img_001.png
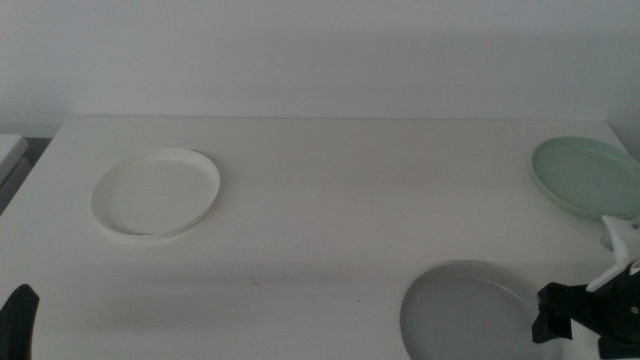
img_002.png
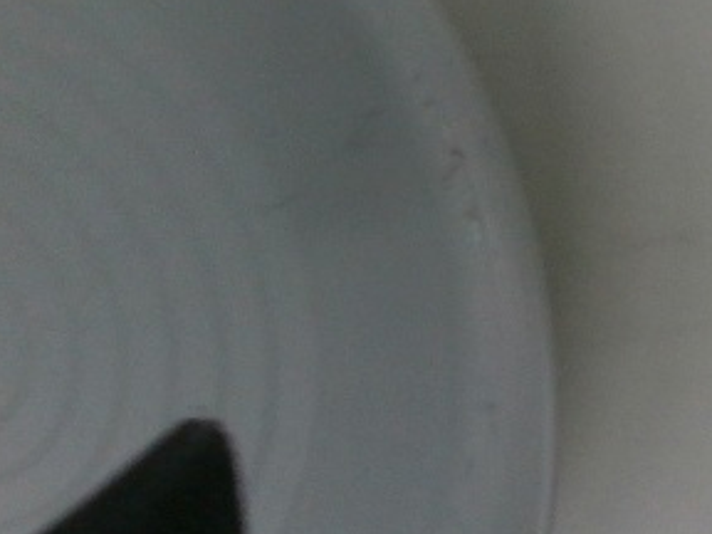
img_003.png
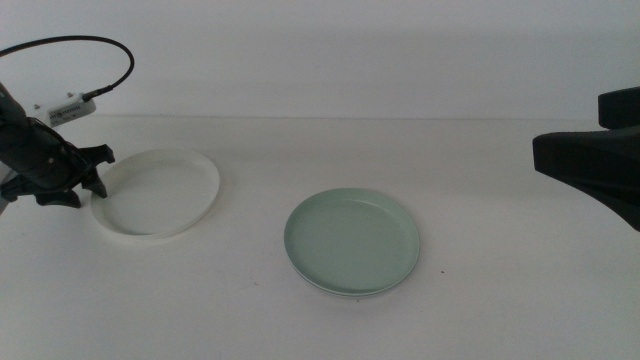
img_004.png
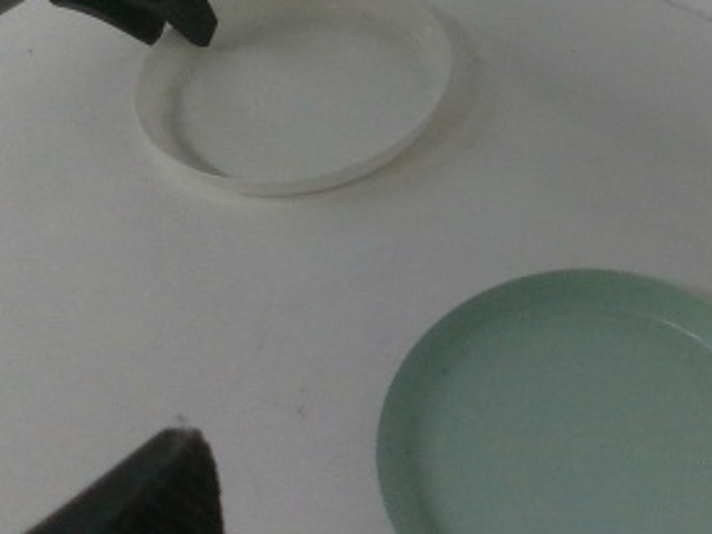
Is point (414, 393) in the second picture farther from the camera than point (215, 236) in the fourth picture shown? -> no
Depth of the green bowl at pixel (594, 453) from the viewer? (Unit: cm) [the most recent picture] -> ~49.5 centimetres
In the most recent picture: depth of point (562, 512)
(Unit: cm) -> ~48.0 centimetres
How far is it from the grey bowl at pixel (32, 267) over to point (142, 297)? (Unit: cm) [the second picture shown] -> ~1.6 centimetres
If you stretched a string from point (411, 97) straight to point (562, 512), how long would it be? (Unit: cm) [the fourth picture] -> ~28.2 centimetres
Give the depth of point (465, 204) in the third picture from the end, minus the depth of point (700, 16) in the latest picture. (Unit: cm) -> -53.0 centimetres
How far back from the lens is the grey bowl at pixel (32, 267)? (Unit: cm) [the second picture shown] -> ~16.7 centimetres
